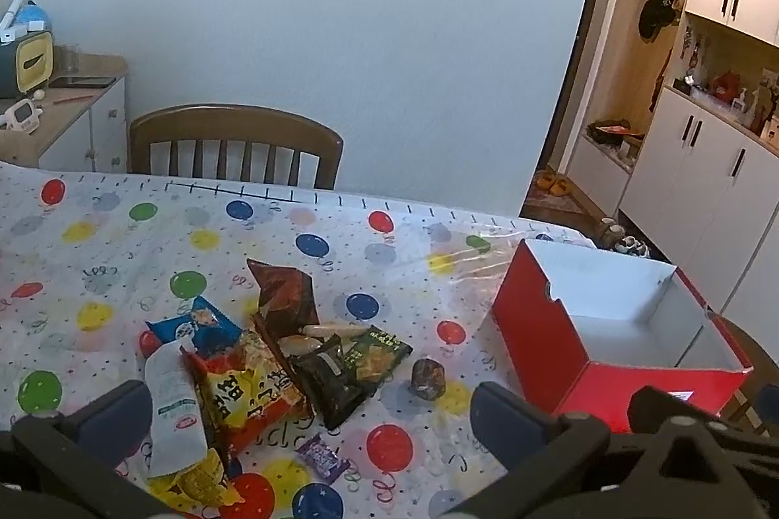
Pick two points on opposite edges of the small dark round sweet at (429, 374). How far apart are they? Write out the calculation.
Real span ≈ 4.1 cm
Edge pixels: (425, 400), (432, 359)
Span in pixels = √((432 − 425)² + (400 − 359)²) = 42 px
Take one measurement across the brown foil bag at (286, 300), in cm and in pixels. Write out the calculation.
Real span ≈ 7.1 cm
Edge pixels: (278, 266), (295, 333)
Span in pixels = √((295 − 278)² + (333 − 266)²) = 69 px
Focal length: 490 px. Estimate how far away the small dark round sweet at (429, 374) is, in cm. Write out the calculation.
Distance = focal length × real span ÷ span in pixels = 490 × 4.1 ÷ 42 = 47.8 cm
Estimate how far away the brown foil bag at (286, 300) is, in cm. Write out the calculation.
Distance = focal length × real span ÷ span in pixels = 490 × 7.1 ÷ 69 = 50.4 cm
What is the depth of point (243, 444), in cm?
37.5
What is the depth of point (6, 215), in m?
0.599
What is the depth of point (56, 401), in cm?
38.5
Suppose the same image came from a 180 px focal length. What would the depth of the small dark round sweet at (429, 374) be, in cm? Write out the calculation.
Distance = focal length × real span ÷ span in pixels = 180 × 4.1 ÷ 42 = 17.6 cm
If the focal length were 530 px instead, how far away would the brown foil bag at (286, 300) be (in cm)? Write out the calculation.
Distance = focal length × real span ÷ span in pixels = 530 × 7.1 ÷ 69 = 54.5 cm
